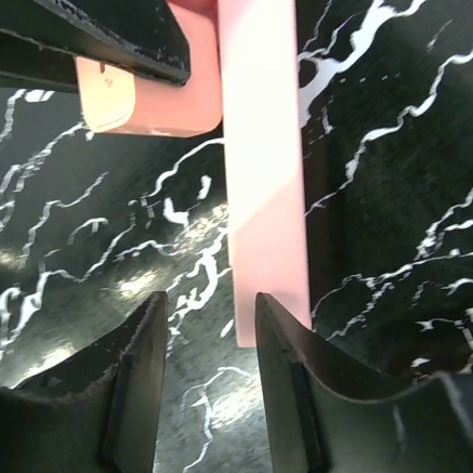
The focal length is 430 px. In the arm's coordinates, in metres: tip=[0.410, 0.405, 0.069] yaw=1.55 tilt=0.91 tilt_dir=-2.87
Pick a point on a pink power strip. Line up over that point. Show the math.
Pink power strip: at (267, 238)
Spot straight below the gripper: (253, 287)
Error right in the picture ≈ 0.018 m
Error up in the picture ≈ 0.022 m
Picture right, in the arm's axes = (cos(yaw), sin(yaw)) = (cos(1.55), sin(1.55)) = (0.021, 1.000)
Picture up, in the arm's axes = (-sin(yaw), cos(yaw)) = (-1.000, 0.021)
Move = error right × picture right + error up × picture up = 0.018 × (0.021, 1.000) + 0.022 × (-1.000, 0.021) = (-0.022, 0.018) m
Target = tip + move = (0.410, 0.405) + (-0.022, 0.018) = (0.388, 0.423) m
Distance to move = √((-0.022)² + 0.018²) = 0.028 m
Lined up before the move (within 0.02 m)? 0.028 ≥ 0.02, so no
